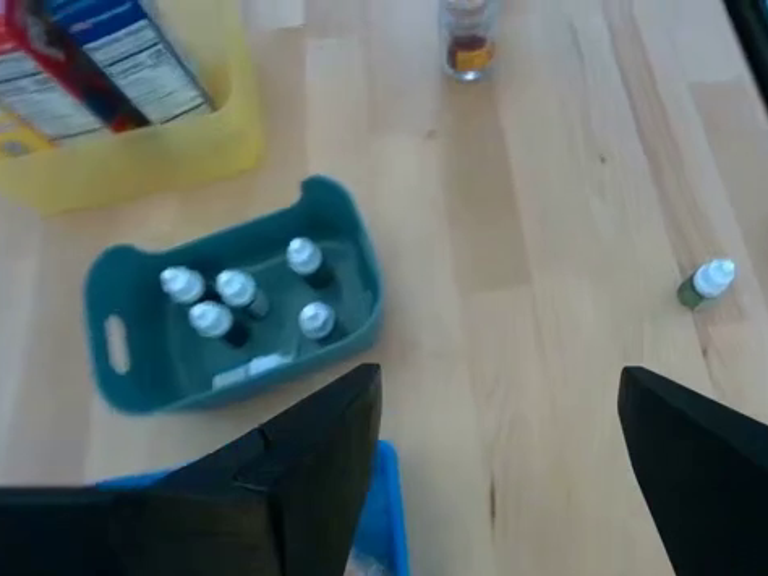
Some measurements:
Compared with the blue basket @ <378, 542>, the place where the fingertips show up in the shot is higher.
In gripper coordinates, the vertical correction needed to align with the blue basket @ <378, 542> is 16.9 cm down.
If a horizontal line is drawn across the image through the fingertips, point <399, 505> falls below it.
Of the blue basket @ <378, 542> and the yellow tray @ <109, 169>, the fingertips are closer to the blue basket.
